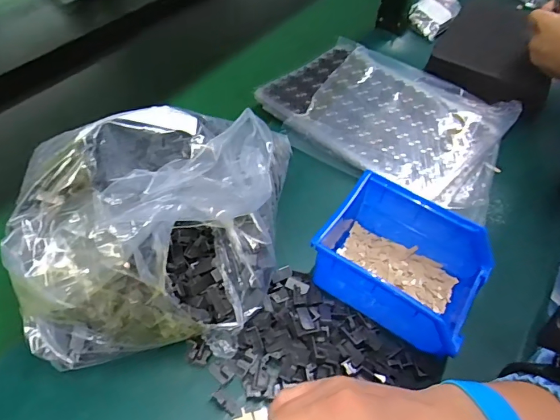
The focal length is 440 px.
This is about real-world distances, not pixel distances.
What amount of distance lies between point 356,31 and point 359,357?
561mm

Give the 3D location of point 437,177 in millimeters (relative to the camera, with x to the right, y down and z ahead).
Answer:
(180, -37, 499)

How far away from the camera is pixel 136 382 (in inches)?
13.47

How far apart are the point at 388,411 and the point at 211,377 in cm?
18.2

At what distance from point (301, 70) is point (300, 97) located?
0.207ft

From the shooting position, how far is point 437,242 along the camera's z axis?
0.42 meters

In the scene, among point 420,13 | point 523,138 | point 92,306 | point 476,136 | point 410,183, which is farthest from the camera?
point 420,13

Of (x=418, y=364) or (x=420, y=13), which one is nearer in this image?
(x=418, y=364)

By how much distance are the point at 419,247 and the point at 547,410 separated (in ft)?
0.67

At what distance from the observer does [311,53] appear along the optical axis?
72.8 cm

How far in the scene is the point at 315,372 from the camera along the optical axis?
0.35 m

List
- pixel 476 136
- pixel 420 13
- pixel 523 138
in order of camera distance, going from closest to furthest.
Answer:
pixel 476 136 → pixel 523 138 → pixel 420 13

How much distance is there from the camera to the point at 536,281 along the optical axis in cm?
42.6

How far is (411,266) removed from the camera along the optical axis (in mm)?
425

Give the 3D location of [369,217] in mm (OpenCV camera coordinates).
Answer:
(91, 7, 445)

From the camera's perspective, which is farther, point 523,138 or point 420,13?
point 420,13

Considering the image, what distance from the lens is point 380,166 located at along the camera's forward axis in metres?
0.49

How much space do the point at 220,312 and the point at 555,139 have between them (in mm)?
460

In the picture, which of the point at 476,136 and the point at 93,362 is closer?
the point at 93,362

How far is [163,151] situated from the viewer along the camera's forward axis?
37.7cm

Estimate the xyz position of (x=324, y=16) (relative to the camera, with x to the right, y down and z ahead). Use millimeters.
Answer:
(80, -346, 785)

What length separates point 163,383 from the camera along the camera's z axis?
1.125ft

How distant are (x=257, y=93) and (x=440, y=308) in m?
0.34
